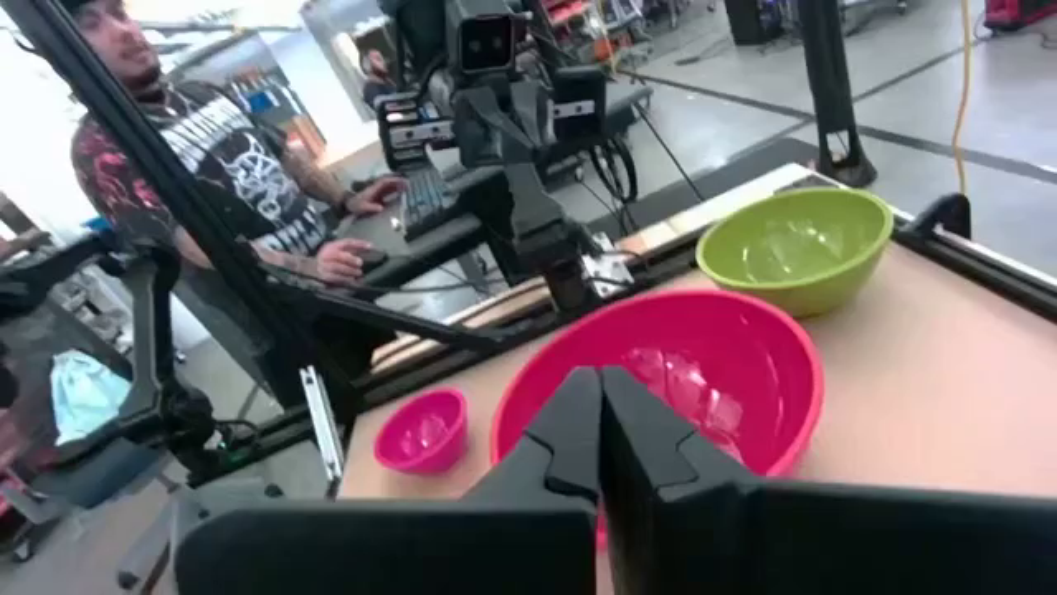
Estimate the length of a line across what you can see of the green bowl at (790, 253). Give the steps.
Actual size ≈ 17.5 cm
Opposite edges: (730, 214), (872, 270)
Size in the image = √((872 - 730)² + (270 - 214)²) = 153 px
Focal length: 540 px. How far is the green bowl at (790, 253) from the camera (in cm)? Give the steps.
Depth = focal length · actual size / size in the image = 540 · 17.5 / 153 = 61.8 cm
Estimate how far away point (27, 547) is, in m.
2.83
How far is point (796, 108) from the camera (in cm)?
335.7
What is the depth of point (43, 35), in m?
0.53
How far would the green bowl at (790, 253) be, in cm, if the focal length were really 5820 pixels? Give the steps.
Depth = focal length · actual size / size in the image = 5820 · 17.5 / 153 = 665.7 cm
